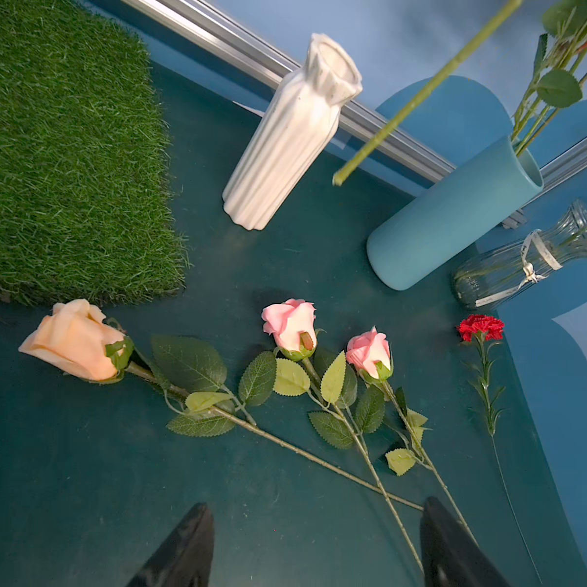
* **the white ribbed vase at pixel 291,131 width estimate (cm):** 5.5
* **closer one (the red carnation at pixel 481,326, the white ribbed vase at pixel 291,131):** white ribbed vase
